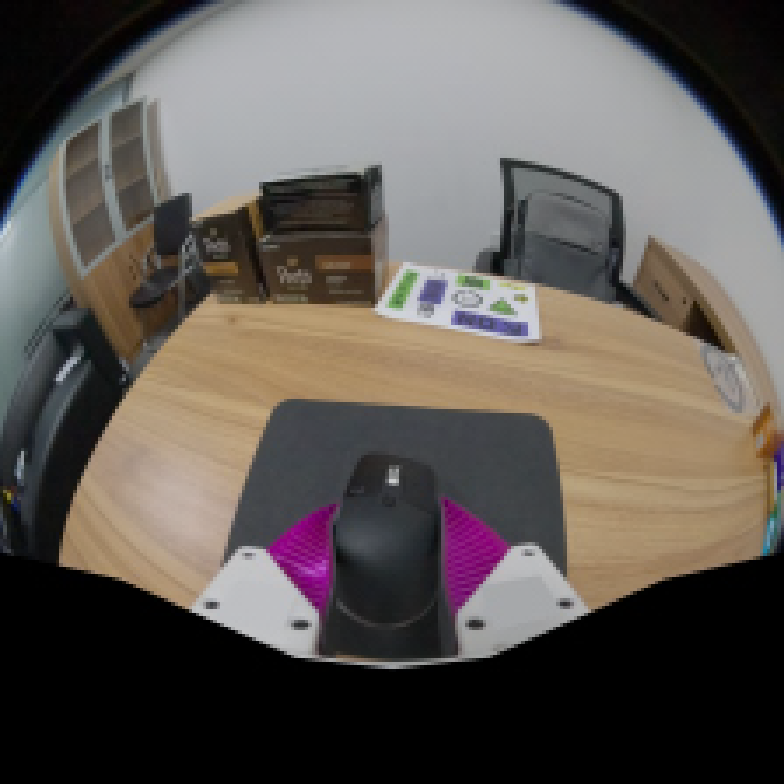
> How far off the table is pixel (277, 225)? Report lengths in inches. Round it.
4 inches
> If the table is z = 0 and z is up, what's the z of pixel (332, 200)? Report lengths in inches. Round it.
5 inches
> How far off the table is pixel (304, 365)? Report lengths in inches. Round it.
0 inches
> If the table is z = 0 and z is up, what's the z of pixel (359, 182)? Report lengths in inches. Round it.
6 inches
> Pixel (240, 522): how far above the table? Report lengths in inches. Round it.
0 inches
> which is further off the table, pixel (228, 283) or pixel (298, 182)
pixel (298, 182)
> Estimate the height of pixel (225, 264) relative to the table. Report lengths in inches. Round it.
3 inches
